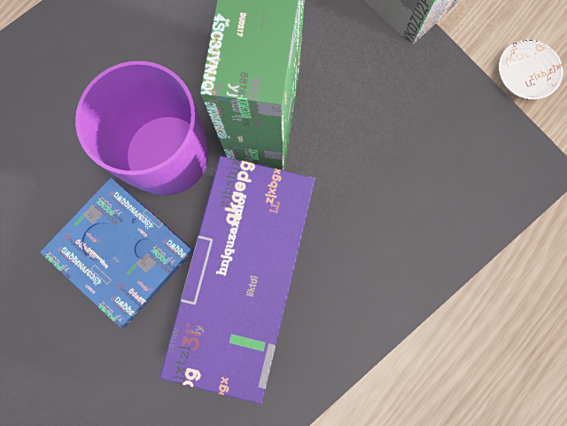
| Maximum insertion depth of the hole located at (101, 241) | 0.004 m |
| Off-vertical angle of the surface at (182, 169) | 1 deg |
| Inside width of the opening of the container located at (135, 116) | 0.071 m |
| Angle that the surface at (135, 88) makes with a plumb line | 1 deg |
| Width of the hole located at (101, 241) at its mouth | 0.030 m |
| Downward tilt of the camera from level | 80 deg |
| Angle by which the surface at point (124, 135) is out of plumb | 7 deg |
